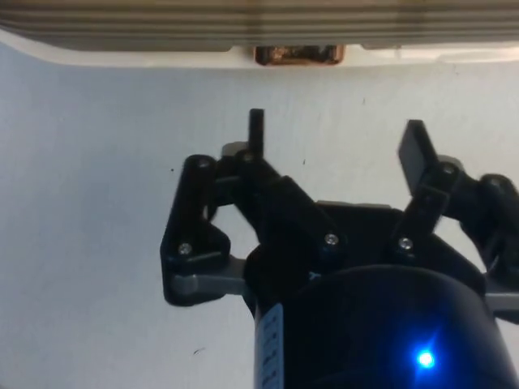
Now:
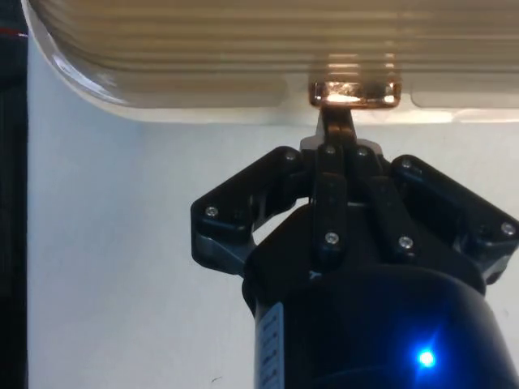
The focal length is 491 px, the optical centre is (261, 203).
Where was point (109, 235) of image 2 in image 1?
[62, 192]
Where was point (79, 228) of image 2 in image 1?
[25, 185]
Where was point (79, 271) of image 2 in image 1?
[31, 234]
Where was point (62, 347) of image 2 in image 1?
[22, 320]
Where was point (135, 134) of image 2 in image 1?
[79, 68]
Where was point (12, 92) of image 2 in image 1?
out of view
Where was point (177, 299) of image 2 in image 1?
[147, 264]
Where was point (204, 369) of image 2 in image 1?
[184, 339]
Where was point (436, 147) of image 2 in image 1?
[446, 75]
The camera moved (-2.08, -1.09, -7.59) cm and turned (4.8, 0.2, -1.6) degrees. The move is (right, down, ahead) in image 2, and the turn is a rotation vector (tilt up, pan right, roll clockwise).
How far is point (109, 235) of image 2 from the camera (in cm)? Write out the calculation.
In image 1: (62, 192)
Lens distortion: small
With the camera's turn undone = (62, 192) rotated by (-4.8, -0.2, 1.6) degrees = (60, 228)
Shift in x = 60 - 109 = -49 px
Pixels from centre = 60 - 261 = -201 px
Depth = (focal length × move right - pixels from centre × move ahead) / shift = (491 × (-2.08) - (-201) × (-7.59)) / (-49) = (-1021.28 - 1525.59) / (-49) = -2546.87 / (-49) = 52.0 cm
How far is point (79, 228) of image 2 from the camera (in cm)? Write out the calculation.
In image 1: (25, 185)
Lens distortion: small
With the camera's turn undone = (25, 185) rotated by (-4.8, -0.2, 1.6) degrees = (23, 220)
Shift in x = 23 - 79 = -56 px
Pixels from centre = 23 - 261 = -238 px
Depth = (focal length × move right - pixels from centre × move ahead) / shift = (491 × (-2.08) - (-238) × (-7.59)) / (-56) = (-1021.28 - 1806.42) / (-56) = -2827.7 / (-56) = 50.5 cm
